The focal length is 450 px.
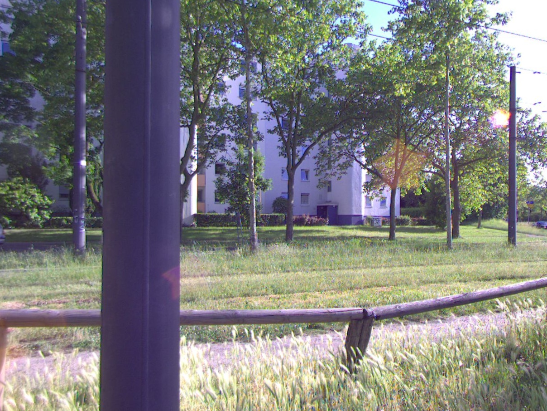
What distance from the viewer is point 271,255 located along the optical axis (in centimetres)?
1269

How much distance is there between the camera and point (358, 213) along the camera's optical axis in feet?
170

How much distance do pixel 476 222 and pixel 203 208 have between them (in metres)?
32.8

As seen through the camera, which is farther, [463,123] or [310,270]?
[463,123]

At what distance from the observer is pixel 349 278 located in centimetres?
925

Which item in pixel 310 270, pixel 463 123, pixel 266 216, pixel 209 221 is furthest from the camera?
pixel 266 216

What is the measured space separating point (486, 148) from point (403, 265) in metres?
26.6

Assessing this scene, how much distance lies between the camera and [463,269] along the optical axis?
10494 mm

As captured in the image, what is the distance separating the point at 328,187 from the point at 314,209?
3.10 metres

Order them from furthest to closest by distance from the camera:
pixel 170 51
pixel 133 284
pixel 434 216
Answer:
pixel 434 216
pixel 133 284
pixel 170 51

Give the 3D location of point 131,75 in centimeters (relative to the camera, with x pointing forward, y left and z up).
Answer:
(193, 58, 51)

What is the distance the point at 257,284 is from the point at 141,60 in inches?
274

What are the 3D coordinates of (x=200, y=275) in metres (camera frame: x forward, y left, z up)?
(10.05, 1.59, -1.49)

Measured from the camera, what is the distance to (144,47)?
6.27 ft

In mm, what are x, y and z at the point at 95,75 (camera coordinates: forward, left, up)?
(1895, 715, 504)

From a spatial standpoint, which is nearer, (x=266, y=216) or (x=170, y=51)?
(x=170, y=51)

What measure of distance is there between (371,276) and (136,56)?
8173 millimetres

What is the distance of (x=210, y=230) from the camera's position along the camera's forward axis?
32002 mm

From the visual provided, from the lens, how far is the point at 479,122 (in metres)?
28.2

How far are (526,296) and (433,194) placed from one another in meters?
42.1

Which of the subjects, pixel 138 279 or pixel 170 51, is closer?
pixel 170 51

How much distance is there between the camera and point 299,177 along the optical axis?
52.7 metres

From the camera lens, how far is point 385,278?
9.30 metres
